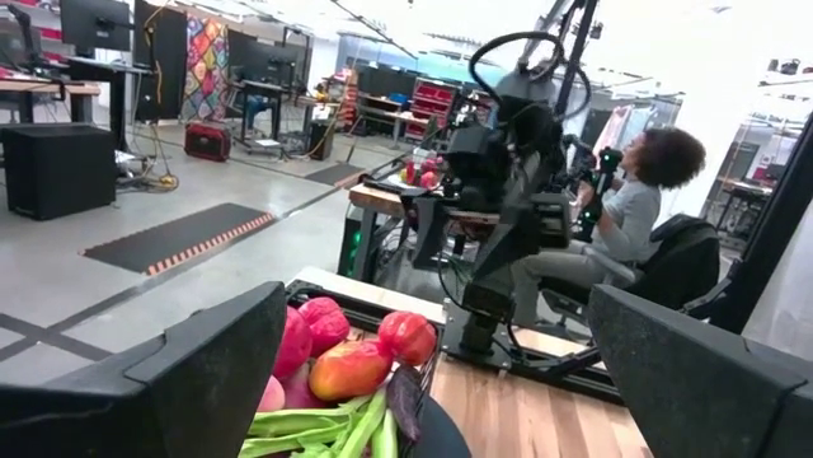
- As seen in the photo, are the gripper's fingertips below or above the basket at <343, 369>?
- Above
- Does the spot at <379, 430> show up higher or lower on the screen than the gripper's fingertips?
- Lower
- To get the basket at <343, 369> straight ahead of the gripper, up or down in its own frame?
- Down
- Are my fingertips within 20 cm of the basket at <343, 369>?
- No
